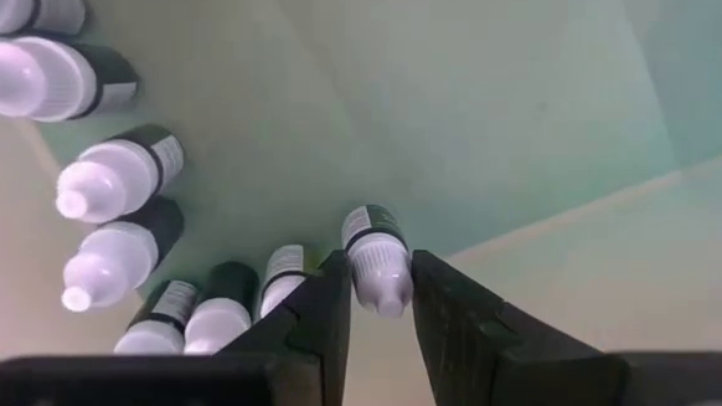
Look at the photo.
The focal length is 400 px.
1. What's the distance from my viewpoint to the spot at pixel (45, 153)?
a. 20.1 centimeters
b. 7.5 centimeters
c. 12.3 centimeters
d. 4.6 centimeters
c
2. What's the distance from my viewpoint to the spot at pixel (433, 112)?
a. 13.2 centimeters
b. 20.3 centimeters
a
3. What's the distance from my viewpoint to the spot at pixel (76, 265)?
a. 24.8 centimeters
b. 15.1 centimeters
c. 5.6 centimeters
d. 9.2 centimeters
d
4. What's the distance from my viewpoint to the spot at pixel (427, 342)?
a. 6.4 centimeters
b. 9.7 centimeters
b
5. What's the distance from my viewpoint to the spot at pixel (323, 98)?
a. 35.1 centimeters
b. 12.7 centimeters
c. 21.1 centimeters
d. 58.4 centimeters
b
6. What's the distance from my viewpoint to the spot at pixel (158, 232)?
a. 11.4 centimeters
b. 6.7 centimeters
a
